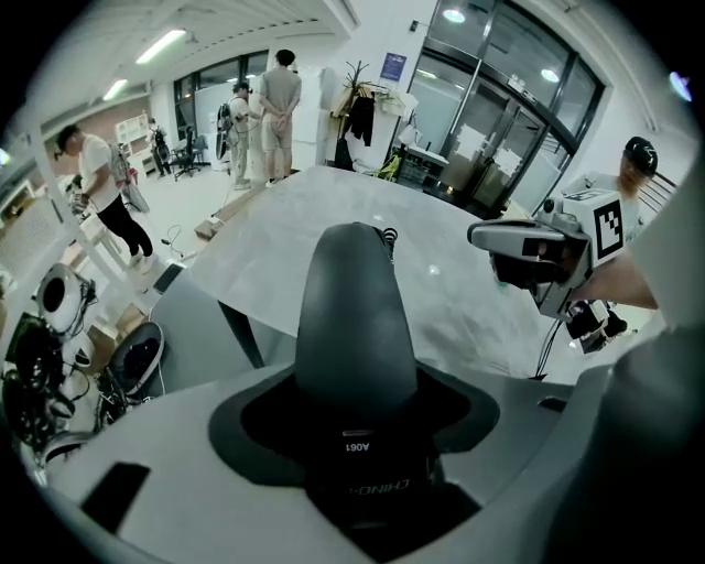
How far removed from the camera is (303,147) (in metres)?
2.10

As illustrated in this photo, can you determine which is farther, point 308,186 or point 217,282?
point 308,186

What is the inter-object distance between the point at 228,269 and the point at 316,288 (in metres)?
0.20

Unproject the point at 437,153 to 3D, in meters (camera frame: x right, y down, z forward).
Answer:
(1.527, -2.361, 2.460)

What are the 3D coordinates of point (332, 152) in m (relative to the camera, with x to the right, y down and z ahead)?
(-0.407, -2.239, 2.472)

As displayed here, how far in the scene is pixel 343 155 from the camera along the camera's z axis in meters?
2.33

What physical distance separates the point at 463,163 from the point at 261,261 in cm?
384.8

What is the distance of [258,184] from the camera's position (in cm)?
239.6

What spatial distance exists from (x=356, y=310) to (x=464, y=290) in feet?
0.99

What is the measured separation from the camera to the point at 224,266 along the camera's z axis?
0.21m

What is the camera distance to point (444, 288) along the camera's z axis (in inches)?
11.29

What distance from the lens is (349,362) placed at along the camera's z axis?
0.237ft

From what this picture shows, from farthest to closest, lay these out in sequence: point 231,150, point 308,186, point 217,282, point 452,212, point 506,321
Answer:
point 231,150 > point 452,212 > point 308,186 > point 506,321 > point 217,282

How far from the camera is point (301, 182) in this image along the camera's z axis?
44.5cm

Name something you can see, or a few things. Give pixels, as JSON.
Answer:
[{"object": "grey marble table", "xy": [331, 221]}]

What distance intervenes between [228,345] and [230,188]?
2766 mm

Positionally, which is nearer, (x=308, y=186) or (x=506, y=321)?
(x=506, y=321)

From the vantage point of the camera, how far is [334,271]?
0.10 meters
